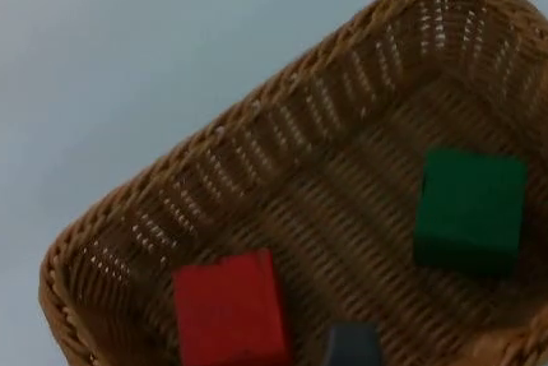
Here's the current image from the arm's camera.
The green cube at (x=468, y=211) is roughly 48 millimetres across.
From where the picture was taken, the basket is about 413 millimetres away.
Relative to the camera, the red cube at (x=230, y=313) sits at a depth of 365 millimetres.
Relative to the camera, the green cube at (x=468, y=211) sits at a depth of 371 millimetres.
